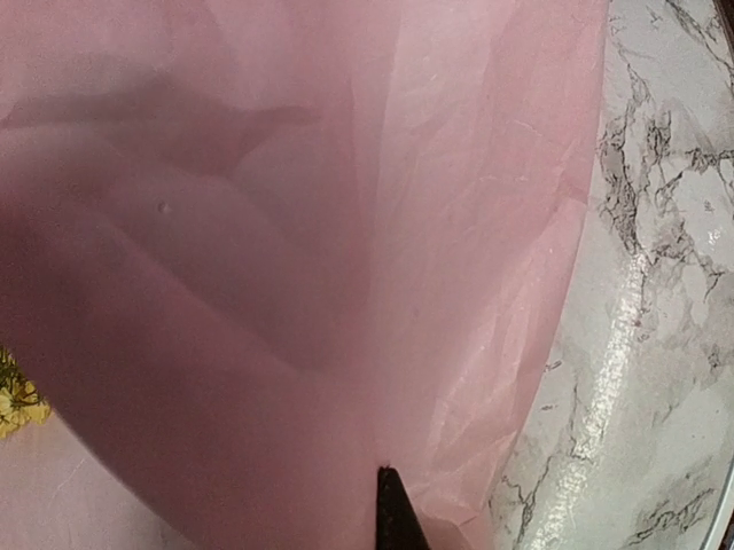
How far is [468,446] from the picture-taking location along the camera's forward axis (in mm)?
129

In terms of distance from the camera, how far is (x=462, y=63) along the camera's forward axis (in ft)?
0.606

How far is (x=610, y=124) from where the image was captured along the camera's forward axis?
161 millimetres

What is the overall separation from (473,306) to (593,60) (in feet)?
0.557

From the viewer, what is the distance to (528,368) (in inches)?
5.26

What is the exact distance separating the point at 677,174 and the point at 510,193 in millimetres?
92

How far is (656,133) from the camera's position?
15.5cm

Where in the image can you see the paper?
(287, 264)

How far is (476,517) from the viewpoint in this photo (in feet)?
0.388

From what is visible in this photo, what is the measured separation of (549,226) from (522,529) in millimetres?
121

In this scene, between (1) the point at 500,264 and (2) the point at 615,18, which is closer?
(1) the point at 500,264

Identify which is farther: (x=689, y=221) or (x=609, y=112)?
(x=609, y=112)

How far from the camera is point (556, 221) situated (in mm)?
150

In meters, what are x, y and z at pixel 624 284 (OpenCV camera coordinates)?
(0.102, 0.001, 0.136)

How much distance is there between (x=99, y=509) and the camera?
0.139 meters

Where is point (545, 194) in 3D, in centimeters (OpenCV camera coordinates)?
(7.5, -3.9, 15.5)

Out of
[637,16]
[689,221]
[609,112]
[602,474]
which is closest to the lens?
[602,474]

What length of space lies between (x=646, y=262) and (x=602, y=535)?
4.38 inches
